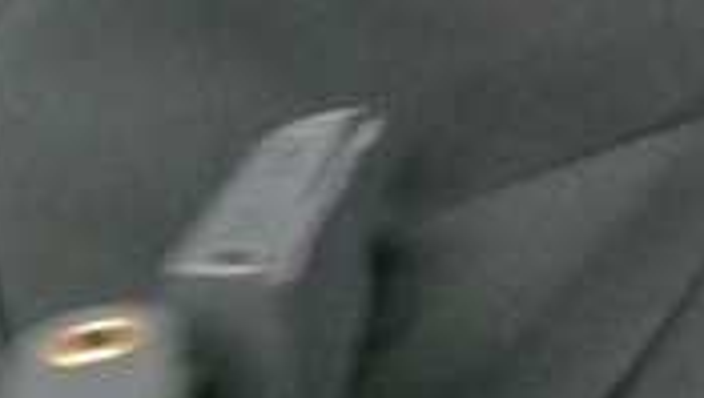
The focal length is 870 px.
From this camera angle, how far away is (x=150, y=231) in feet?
0.410

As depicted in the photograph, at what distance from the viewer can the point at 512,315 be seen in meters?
0.098

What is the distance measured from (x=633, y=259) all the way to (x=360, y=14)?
0.187 ft

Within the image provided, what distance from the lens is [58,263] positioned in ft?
0.411

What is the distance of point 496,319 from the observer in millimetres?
99

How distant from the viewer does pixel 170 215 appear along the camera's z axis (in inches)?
4.93

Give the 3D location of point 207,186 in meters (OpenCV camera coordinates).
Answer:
(-0.019, -0.002, 0.126)

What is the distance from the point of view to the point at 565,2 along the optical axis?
12.3 centimetres

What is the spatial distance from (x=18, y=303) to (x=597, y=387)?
76 millimetres

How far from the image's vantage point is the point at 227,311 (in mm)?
72

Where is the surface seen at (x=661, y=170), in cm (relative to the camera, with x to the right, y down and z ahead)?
(3.9, -0.3, 10.5)

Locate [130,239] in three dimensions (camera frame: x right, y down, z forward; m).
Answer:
(-0.029, 0.005, 0.125)

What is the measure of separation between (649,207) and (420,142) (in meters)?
0.035

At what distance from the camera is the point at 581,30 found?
120mm

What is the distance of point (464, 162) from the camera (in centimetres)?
12.0
